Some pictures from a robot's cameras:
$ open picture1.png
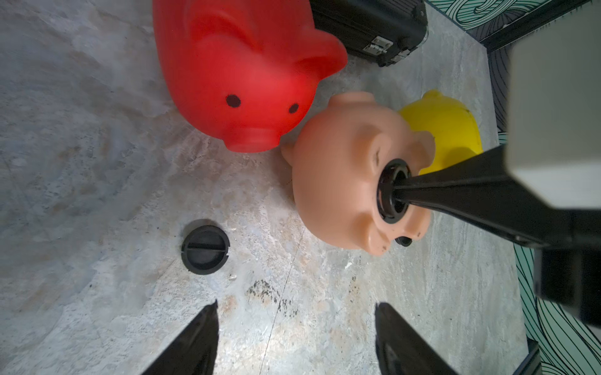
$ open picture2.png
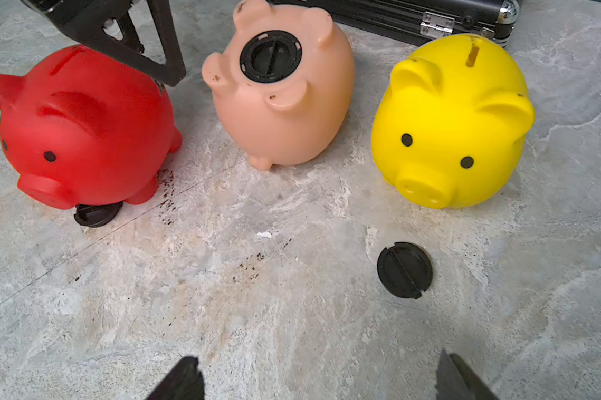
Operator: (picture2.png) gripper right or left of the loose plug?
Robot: Left
